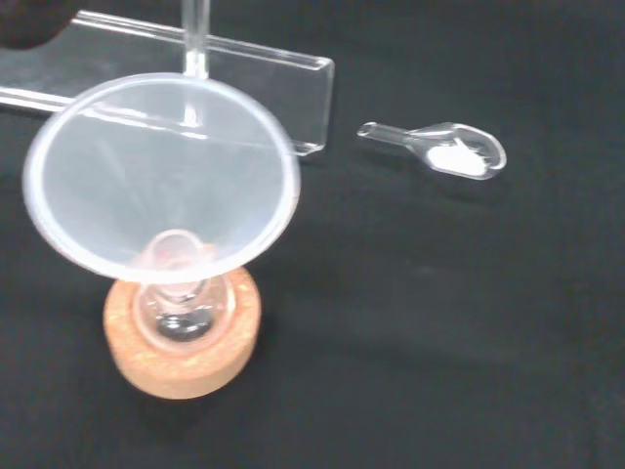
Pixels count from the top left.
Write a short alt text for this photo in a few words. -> Funnel and clear labware on a dark surface
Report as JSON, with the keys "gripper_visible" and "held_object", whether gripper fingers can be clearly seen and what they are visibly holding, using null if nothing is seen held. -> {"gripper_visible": false, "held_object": null}
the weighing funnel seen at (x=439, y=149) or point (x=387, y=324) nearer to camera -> point (x=387, y=324)
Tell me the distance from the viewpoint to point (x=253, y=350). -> 36.4 cm
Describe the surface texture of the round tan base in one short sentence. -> It has a grainy, speckled texture like cork.
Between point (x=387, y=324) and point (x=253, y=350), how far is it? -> 8.8 cm
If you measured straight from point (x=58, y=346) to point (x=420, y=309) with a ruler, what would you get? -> 22.5 cm
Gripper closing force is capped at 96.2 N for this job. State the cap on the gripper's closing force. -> The closing force is capped at 96.2 N.
